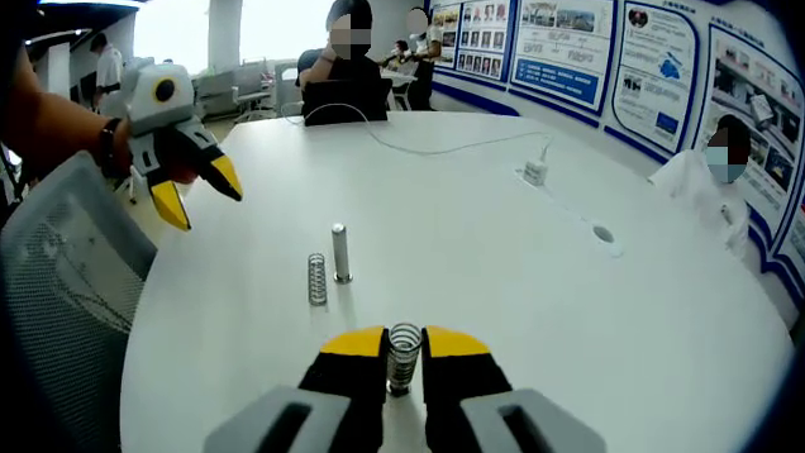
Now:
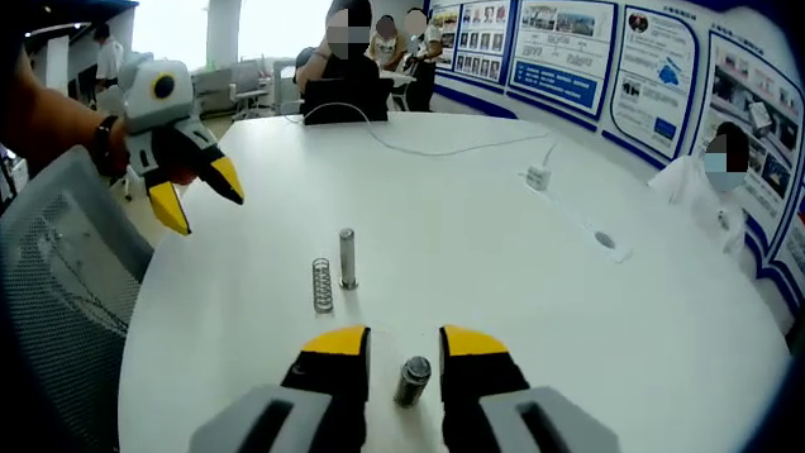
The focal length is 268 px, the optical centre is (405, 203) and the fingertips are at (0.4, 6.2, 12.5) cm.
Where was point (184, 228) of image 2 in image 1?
[184, 224]
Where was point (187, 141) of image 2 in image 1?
[188, 141]
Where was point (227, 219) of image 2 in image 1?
[226, 216]
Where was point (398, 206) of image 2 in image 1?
[394, 203]
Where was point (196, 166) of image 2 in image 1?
[197, 165]
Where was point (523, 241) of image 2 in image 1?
[517, 236]
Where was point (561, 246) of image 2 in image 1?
[556, 241]
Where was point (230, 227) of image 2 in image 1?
[230, 223]
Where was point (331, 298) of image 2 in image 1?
[325, 292]
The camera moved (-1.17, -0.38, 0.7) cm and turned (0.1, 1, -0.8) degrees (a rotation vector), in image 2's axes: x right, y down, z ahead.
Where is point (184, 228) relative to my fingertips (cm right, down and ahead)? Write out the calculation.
In image 1: (184, 224)
Lens distortion: too large to triangulate
Estimated depth ~ 13.8 cm
Right of the camera ~ -15.3 cm
Down from the camera ~ 1.7 cm
From the fingertips = (right, down, depth) - fingertips = (-15.3, 1.7, 13.8) - (0.4, 6.2, 12.5) = (-15.7, -4.5, 1.3) cm
Between the fingers? no
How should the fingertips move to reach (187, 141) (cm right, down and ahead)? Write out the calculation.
In image 1: (188, 141)
Lens distortion: too large to triangulate
Estimated depth ~ 17.9 cm
Right of the camera ~ -19.8 cm
Down from the camera ~ -5.7 cm
From the fingertips = (right, down, depth) - fingertips = (-19.8, -5.7, 17.9) - (0.4, 6.2, 12.5) = (-20.2, -11.9, 5.4) cm
Between the fingers? no
